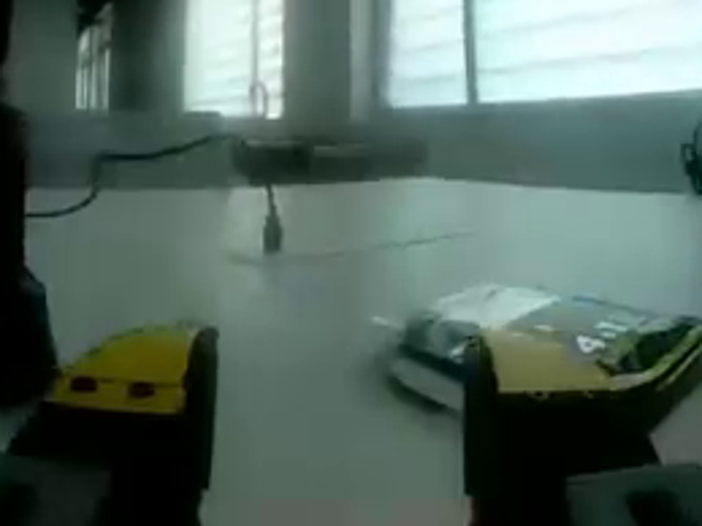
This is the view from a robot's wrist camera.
**Question:** Distance of the spot at pixel (x=107, y=17) from the lens? Tell me briefly.
**Answer:** I'd estimate 15.4 ft.

**Question:** How far apart, point to point, are the spot at pixel (x=107, y=17) and the spot at pixel (x=668, y=4)? Tell me briefly.
**Answer:** ~16.2 ft

**Question:** Which sits further from the lens, the spot at pixel (x=351, y=71) or the spot at pixel (x=659, y=169)? Tell me briefly.
**Answer:** The farther one is the spot at pixel (x=351, y=71).

**Question:** what depth is the spot at pixel (x=668, y=4) at
Tell me briefly.
**Answer:** I'd say 4.3 ft.

**Question:** What is the distance between the camera and the spot at pixel (x=418, y=405)? Tell me briefly.
**Answer:** I'd say 0.9 ft.

